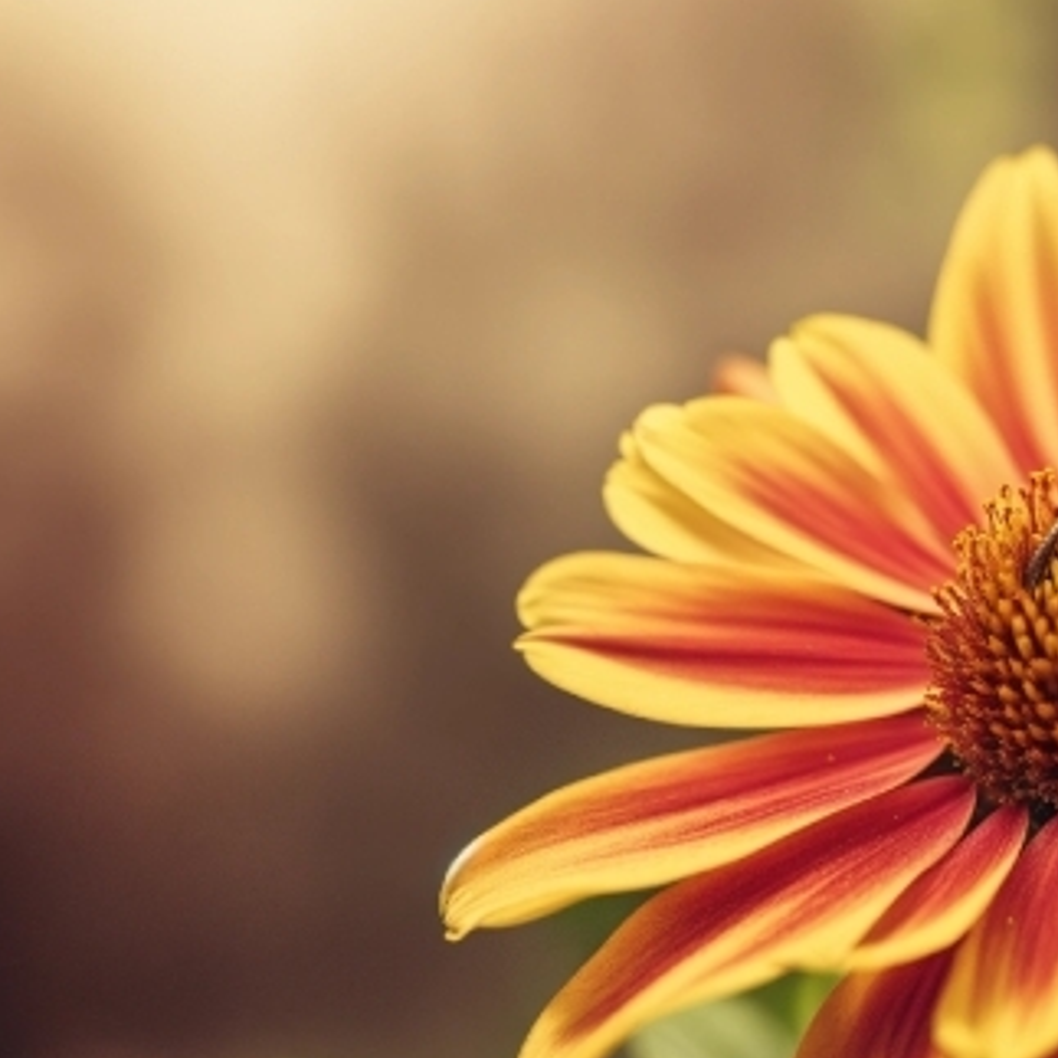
Which object has the greater depth, the surface at (x=987, y=1036) or the surface at (x=840, y=689)? The surface at (x=840, y=689)
Guess how far the flower petal seen at (x=676, y=817) is from the lens. (in cm) Round it. 16 centimeters
I'd like the distance from the camera to the surface at (x=941, y=823). (in cm) Round it. 16 centimeters
What's the distance to the surface at (x=637, y=623) from the camera position? (in cm) Round it. 17 centimeters
Using depth, how far is the surface at (x=840, y=689) from the surface at (x=987, y=1036)? (in cm) Round it. 4 centimeters
